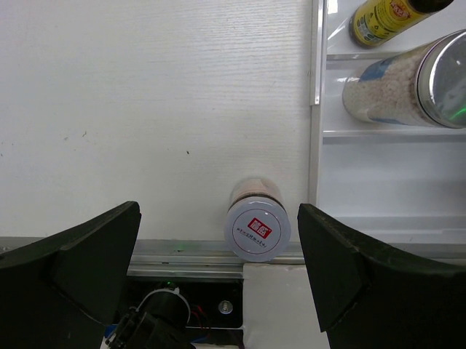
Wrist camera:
Q: Left/right offset of the bottle at <379, 19> with respect to the end effector? Answer in cm.
A: right 13.2 centimeters
